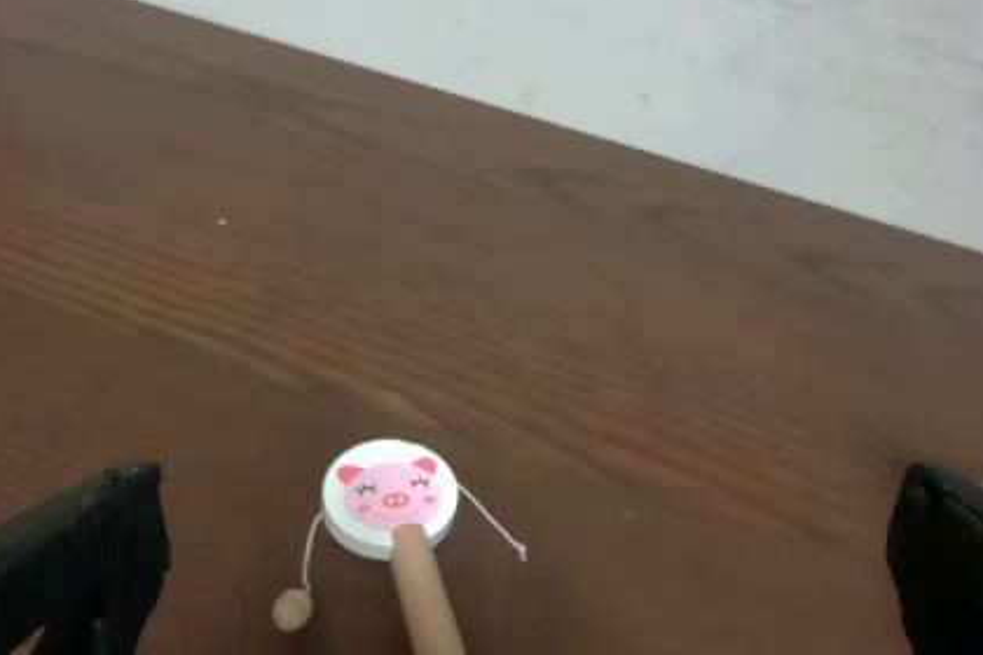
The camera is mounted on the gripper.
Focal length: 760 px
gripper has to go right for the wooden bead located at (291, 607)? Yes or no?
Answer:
no
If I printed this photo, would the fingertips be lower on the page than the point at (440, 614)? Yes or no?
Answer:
No.
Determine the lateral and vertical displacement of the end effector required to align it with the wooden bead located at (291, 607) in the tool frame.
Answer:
Move 7 cm to the left and 14 cm down.
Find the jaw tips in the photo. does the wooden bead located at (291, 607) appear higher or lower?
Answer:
In the photo, the wooden bead located at (291, 607) appears lower than the jaw tips.
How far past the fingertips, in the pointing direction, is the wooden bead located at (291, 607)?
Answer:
It's 9 cm.
